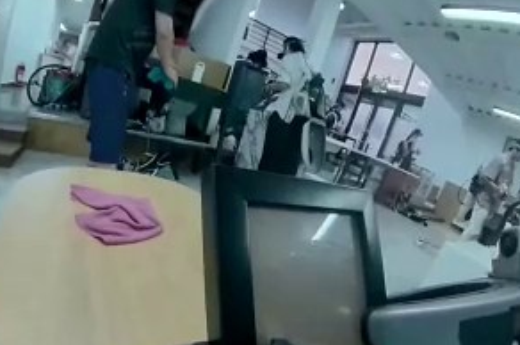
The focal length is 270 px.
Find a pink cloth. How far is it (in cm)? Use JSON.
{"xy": [116, 219], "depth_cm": 46.6}
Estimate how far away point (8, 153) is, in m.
1.492
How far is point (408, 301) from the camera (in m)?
0.139
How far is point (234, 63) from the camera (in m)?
2.544
